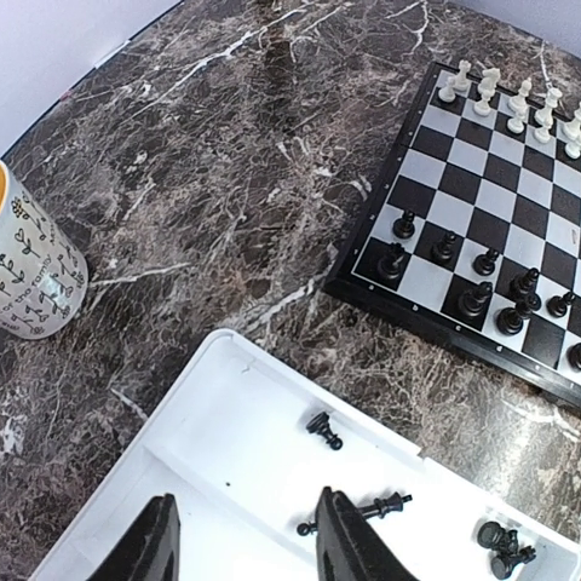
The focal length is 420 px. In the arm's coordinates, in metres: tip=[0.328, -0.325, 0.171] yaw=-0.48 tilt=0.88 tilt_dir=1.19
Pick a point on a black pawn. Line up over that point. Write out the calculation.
Black pawn: at (402, 226)
Going straight down, the gripper lands at: (278, 492)
Offset right in the picture ≈ 0.094 m
Offset up in the picture ≈ 0.163 m
Picture right, in the arm's axes = (cos(yaw), sin(yaw)) = (cos(-0.48), sin(-0.48)) = (0.887, -0.462)
Picture up, in the arm's axes = (-sin(yaw), cos(yaw)) = (0.462, 0.887)
Move = offset right × picture right + offset up × picture up = 0.094 × (0.887, -0.462) + 0.163 × (0.462, 0.887) = (0.159, 0.101) m
Goal = tip + move = (0.328, -0.325) + (0.159, 0.101) = (0.487, -0.224) m
Length of the move = √(0.159² + 0.101²) = 0.188 m
Lined up to begin with (within 0.02 m)? 0.188 ≥ 0.02, so no
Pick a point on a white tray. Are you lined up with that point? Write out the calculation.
White tray: at (225, 444)
Going straight down, the gripper lands at: (278, 492)
Offset right in the picture ≈ -0.032 m
Offset up in the picture ≈ 0.031 m
Picture right, in the arm's axes = (cos(yaw), sin(yaw)) = (cos(-0.48), sin(-0.48)) = (0.887, -0.462)
Picture up, in the arm's axes = (-sin(yaw), cos(yaw)) = (0.462, 0.887)
Move = offset right × picture right + offset up × picture up = -0.032 × (0.887, -0.462) + 0.031 × (0.462, 0.887) = (-0.014, 0.042) m
Goal = tip + move = (0.328, -0.325) + (-0.014, 0.042) = (0.314, -0.283) m
Length of the move = √((-0.014)² + 0.042²) = 0.044 m
Lined up (within 0.02 m)? 0.044 ≥ 0.02, so no
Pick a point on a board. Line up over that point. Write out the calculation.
Board: at (510, 193)
Going straight down, the gripper lands at: (278, 492)
Offset right in the picture ≈ 0.197 m
Offset up in the picture ≈ 0.194 m
Picture right, in the arm's axes = (cos(yaw), sin(yaw)) = (cos(-0.48), sin(-0.48)) = (0.887, -0.462)
Picture up, in the arm's axes = (-sin(yaw), cos(yaw)) = (0.462, 0.887)
Move = offset right × picture right + offset up × picture up = 0.197 × (0.887, -0.462) + 0.194 × (0.462, 0.887) = (0.264, 0.081) m
Goal = tip + move = (0.328, -0.325) + (0.264, 0.081) = (0.592, -0.244) m
Length of the move = √(0.264² + 0.081²) = 0.276 m
Lined up to begin with (within 0.02 m)? 0.276 ≥ 0.02, so no
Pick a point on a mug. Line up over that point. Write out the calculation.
Mug: at (28, 269)
Going straight down, the gripper lands at: (278, 492)
Offset right in the picture ≈ -0.143 m
Offset up in the picture ≈ 0.125 m
Picture right, in the arm's axes = (cos(yaw), sin(yaw)) = (cos(-0.48), sin(-0.48)) = (0.887, -0.462)
Picture up, in the arm's axes = (-sin(yaw), cos(yaw)) = (0.462, 0.887)
Move = offset right × picture right + offset up × picture up = -0.143 × (0.887, -0.462) + 0.125 × (0.462, 0.887) = (-0.069, 0.177) m
Goal = tip + move = (0.328, -0.325) + (-0.069, 0.177) = (0.259, -0.148) m
Length of the move = √((-0.069)² + 0.177²) = 0.190 m
Lined up to begin with (within 0.02 m)? 0.190 ≥ 0.02, so no
